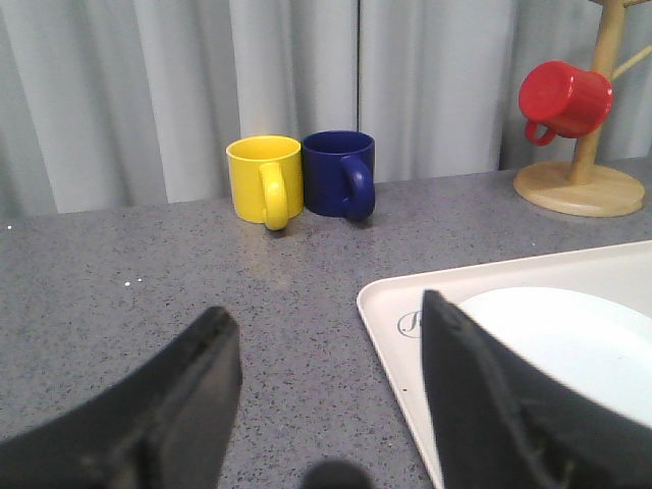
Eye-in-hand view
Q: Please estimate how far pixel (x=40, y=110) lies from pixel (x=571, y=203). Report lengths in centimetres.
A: 62.2cm
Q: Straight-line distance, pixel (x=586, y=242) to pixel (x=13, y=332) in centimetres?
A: 55.1cm
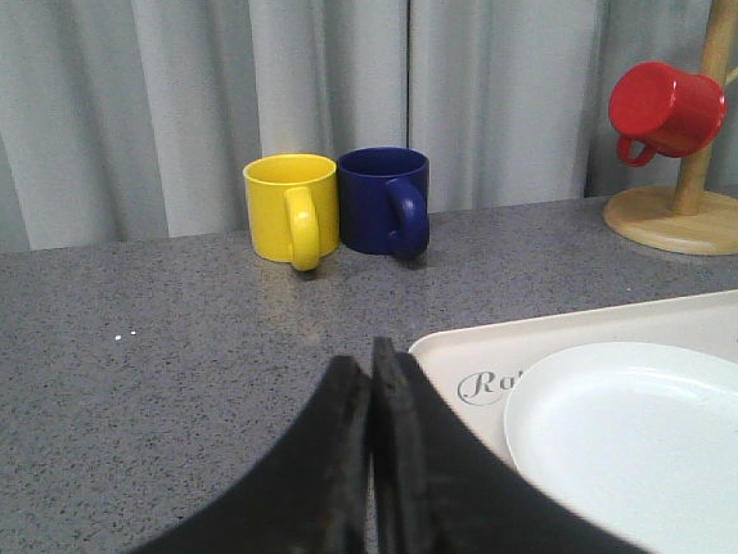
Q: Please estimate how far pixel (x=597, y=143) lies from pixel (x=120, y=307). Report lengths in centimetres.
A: 52.8cm
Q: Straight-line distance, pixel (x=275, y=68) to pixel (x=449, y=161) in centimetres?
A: 20.7cm
